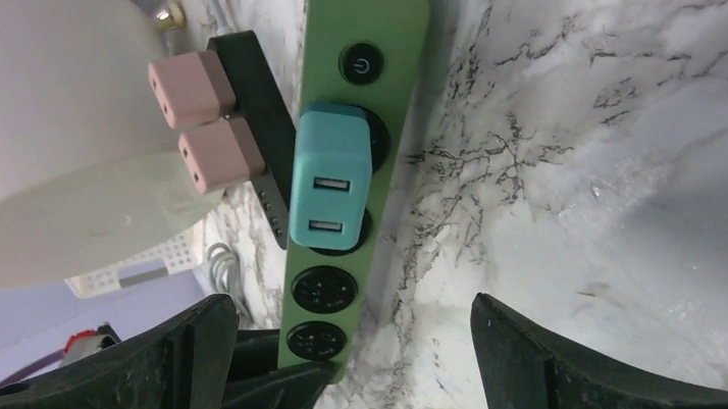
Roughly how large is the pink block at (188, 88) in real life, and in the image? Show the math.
Real size ≈ 4.8 cm
Edges: (158, 101), (225, 74)
Size in the image = √((225 - 158)² + (101 - 74)²) = 72 px
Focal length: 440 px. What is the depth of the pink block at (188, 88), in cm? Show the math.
Distance from the camera = focal length · real size / size in the image = 440 · 4.8 / 72 = 29.3 cm
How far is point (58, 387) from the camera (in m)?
0.074
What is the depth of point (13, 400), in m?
0.064
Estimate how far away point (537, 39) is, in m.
0.150
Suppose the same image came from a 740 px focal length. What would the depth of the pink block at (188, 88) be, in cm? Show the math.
Distance from the camera = focal length · real size / size in the image = 740 · 4.8 / 72 = 49.3 cm
